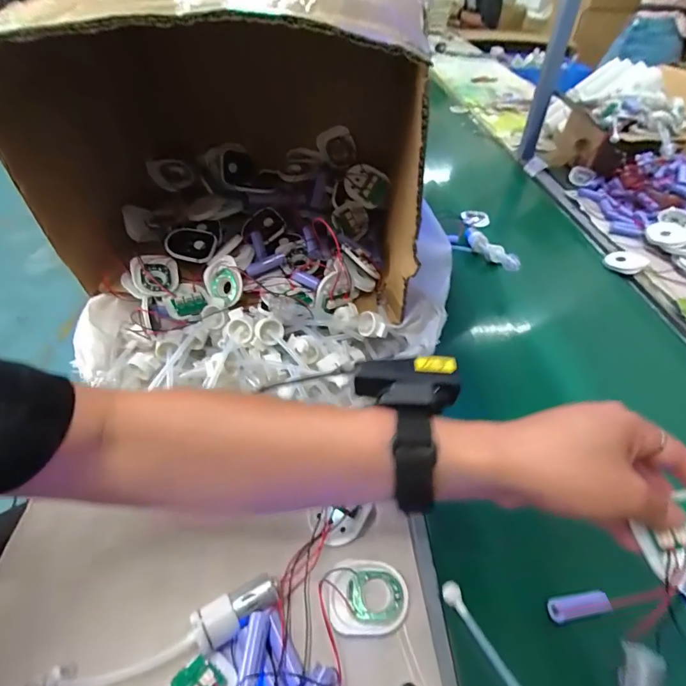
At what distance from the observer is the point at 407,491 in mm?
241

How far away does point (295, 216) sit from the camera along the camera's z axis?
0.583 metres

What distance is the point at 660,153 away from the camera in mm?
804

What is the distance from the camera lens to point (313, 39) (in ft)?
1.198

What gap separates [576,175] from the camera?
94.1 cm

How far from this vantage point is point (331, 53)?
40.8 centimetres

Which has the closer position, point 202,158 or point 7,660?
point 7,660

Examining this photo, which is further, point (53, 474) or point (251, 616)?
point (251, 616)

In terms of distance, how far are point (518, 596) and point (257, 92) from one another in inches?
22.49

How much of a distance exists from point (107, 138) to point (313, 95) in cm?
37.3

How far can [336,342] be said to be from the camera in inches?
17.47

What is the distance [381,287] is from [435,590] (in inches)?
12.65

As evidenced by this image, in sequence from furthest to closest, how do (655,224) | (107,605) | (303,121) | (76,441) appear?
(655,224)
(303,121)
(107,605)
(76,441)

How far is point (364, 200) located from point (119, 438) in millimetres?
441

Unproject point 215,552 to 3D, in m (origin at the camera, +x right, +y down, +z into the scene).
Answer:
(-0.106, 0.174, 0.342)

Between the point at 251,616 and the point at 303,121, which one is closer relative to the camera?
the point at 251,616

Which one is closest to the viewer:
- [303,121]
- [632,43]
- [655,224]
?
[303,121]

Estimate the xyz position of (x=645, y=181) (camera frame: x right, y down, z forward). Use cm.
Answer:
(59.3, -31.6, 80.9)

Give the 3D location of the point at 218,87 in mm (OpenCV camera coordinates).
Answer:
(-141, -289, 468)

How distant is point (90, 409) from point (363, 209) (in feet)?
1.418

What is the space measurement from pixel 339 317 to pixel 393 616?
274mm

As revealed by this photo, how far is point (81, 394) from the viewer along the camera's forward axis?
253mm

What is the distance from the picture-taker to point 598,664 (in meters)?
0.311
